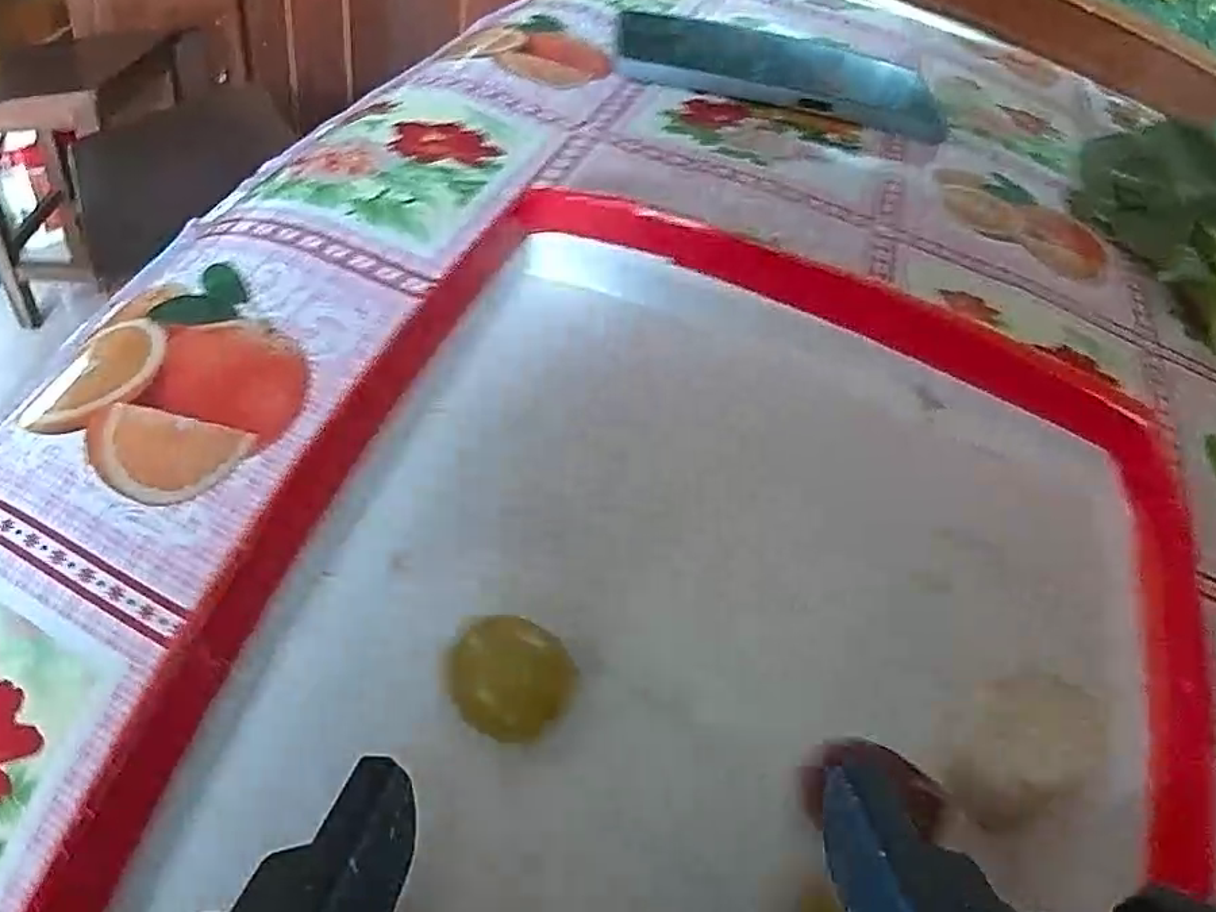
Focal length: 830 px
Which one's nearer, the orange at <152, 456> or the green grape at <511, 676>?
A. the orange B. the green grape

B. the green grape

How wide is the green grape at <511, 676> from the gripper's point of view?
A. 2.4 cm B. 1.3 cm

A. 2.4 cm

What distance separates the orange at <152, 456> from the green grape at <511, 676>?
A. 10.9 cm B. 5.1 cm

A. 10.9 cm

